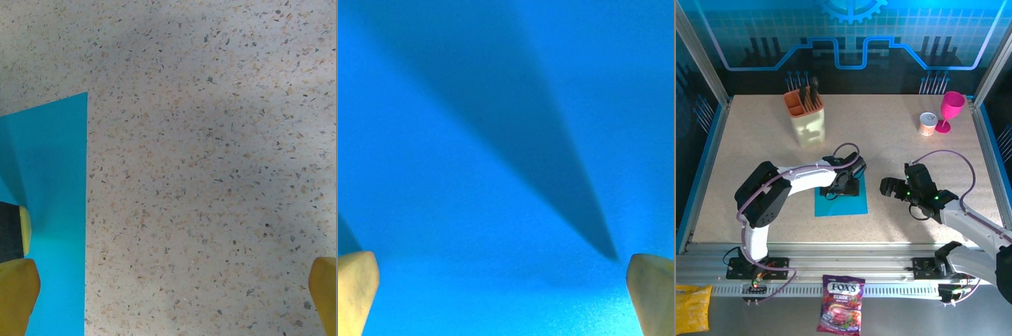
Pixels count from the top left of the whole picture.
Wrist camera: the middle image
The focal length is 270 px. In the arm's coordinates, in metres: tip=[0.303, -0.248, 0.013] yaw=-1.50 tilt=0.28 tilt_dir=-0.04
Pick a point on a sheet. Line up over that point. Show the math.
Sheet: at (483, 139)
Going straight down, the gripper lands at: (501, 262)
Offset right in the picture ≈ -0.006 m
Offset up in the picture ≈ 0.044 m
Picture right, in the arm's axes = (cos(yaw), sin(yaw)) = (cos(-1.50), sin(-1.50)) = (0.071, -0.997)
Picture up, in the arm's axes = (-sin(yaw), cos(yaw)) = (0.997, 0.071)
Move = offset right × picture right + offset up × picture up = -0.006 × (0.071, -0.997) + 0.044 × (0.997, 0.071) = (0.043, 0.009) m
Goal = tip + move = (0.303, -0.248) + (0.043, 0.009) = (0.346, -0.239) m
Distance to move = √(0.043² + 0.009²) = 0.044 m
Already lined up (within 0.02 m)? 0.044 ≥ 0.02, so no
